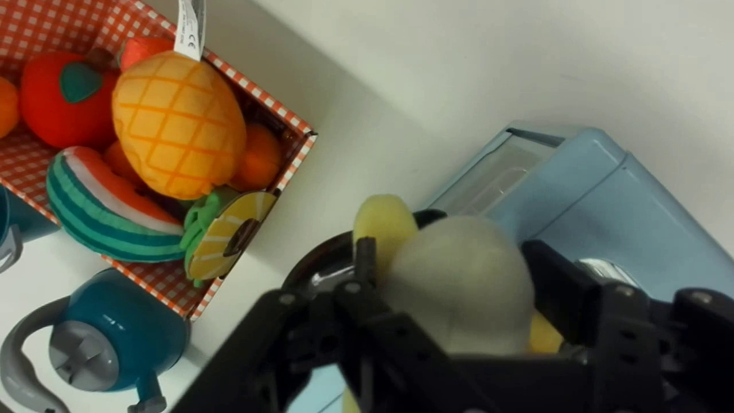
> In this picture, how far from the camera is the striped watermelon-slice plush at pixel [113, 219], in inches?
Along the camera's viewing axis, the striped watermelon-slice plush at pixel [113, 219] is 11.6 inches out.
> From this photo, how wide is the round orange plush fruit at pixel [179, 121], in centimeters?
The width of the round orange plush fruit at pixel [179, 121] is 7.7 centimeters.
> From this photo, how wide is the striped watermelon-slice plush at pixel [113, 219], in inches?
The breadth of the striped watermelon-slice plush at pixel [113, 219] is about 2.0 inches.
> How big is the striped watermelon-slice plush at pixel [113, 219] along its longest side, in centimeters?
The maximum extent of the striped watermelon-slice plush at pixel [113, 219] is roughly 11.2 centimeters.
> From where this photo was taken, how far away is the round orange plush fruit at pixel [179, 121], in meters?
The round orange plush fruit at pixel [179, 121] is at a depth of 0.259 meters.
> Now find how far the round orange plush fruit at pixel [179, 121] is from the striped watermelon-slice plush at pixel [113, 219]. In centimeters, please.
The estimated distance from the round orange plush fruit at pixel [179, 121] to the striped watermelon-slice plush at pixel [113, 219] is 9.4 centimeters.
